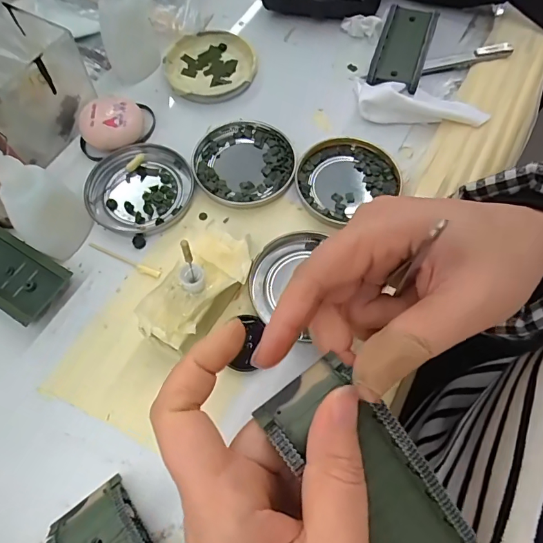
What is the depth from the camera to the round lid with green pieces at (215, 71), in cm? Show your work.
Opposite edges: (164, 66), (256, 66)
True size across the view ~ 8.2 cm
Apparent size = 256 - 164 = 92 px
Focal length ~ 420 px
Distance = focal length * true size / apparent size = 420 * 8.2 / 92 = 37.4 cm
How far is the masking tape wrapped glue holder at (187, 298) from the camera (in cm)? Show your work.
Opposite edges: (243, 239), (158, 340)
True size across the view ~ 8.4 cm
Apparent size = sqrt((243 - 158)**2 + (340 - 239)**2) = 132 px
Distance = focal length * true size / apparent size = 420 * 8.4 / 132 = 26.7 cm
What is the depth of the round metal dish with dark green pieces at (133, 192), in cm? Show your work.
Opposite edges: (83, 189), (194, 189)
True size across the view ~ 8.4 cm
Apparent size = 194 - 83 = 111 px
Distance = focal length * true size / apparent size = 420 * 8.4 / 111 = 31.8 cm
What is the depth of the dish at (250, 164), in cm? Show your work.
Opposite edges: (192, 164), (295, 164)
True size across the view ~ 8.1 cm
Apparent size = 295 - 192 = 103 px
Distance = focal length * true size / apparent size = 420 * 8.1 / 103 = 33.0 cm
